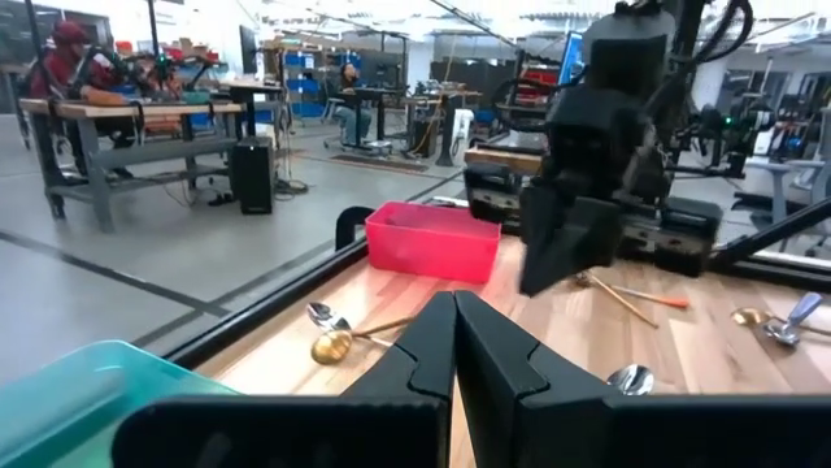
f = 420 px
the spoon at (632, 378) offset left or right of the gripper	right by 0.18 m
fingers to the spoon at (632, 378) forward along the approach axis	0.21 m
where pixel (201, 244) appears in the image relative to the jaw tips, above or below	above
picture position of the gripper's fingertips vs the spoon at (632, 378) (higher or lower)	higher
